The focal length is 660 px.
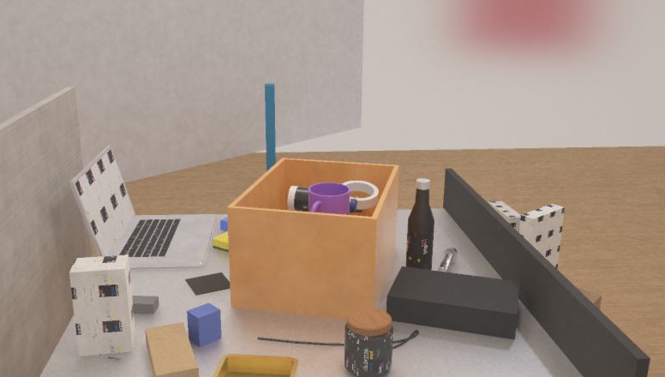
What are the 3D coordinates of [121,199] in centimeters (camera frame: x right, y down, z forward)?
(-57.1, 2.9, 179.1)

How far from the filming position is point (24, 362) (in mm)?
1377

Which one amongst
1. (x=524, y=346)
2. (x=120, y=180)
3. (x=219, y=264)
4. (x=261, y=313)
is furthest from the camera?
(x=120, y=180)

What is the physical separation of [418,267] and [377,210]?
0.261m

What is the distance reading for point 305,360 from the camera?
119.0cm

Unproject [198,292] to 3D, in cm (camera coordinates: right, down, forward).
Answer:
(-29.1, 22.6, 144.0)

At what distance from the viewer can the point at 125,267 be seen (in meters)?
1.172

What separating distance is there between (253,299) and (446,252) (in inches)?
19.93

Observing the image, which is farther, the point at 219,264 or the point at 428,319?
the point at 219,264

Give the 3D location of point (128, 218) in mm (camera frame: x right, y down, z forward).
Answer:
(-557, 81, 1815)

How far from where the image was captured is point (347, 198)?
1.410 metres

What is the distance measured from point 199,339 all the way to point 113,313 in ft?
0.527

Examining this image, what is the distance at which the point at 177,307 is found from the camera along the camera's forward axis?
1380 mm

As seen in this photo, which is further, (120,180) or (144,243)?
(120,180)

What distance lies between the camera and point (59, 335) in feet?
5.299

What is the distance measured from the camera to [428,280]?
1.383 meters

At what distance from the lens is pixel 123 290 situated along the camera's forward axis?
3.856 ft

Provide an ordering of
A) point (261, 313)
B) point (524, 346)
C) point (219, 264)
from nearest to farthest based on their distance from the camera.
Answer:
point (524, 346), point (261, 313), point (219, 264)

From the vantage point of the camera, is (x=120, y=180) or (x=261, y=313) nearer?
(x=261, y=313)

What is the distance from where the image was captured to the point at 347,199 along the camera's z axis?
1.411m

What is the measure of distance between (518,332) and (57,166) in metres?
1.141

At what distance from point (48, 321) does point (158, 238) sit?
0.326 metres

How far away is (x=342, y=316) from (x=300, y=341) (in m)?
0.125
